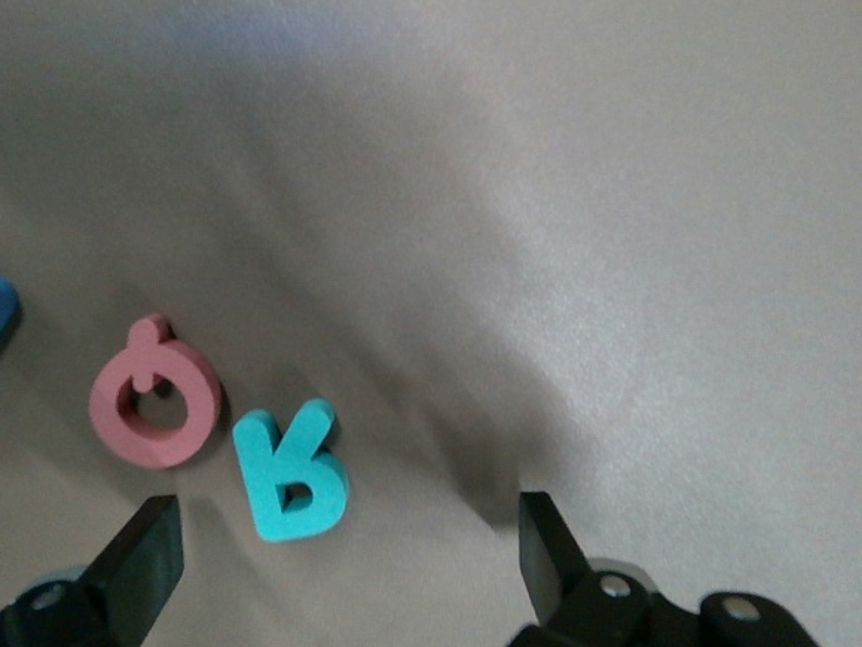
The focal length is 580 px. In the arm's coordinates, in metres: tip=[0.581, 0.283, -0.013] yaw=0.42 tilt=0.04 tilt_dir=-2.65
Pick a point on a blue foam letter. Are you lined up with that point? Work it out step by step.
Blue foam letter: at (275, 461)
Where the gripper would land: (351, 501)
Gap right in the image: about -0.017 m
Gap up in the image: about 0.018 m
Image right, in the arm's axes = (cos(yaw), sin(yaw)) = (cos(0.42), sin(0.42)) = (0.913, 0.408)
Image up, in the arm's axes = (-sin(yaw), cos(yaw)) = (-0.408, 0.913)
Move = gap right * image right + gap up * image up = -0.017 * (0.913, 0.408) + 0.018 * (-0.408, 0.913) = (-0.023, 0.009) m
Target = tip + move = (0.581, 0.283) + (-0.023, 0.009) = (0.558, 0.292) m
Distance to move = sqrt((-0.023)^2 + 0.009^2) = 0.025 m
Lined up (within 0.02 m)? 0.025 >= 0.02, so no
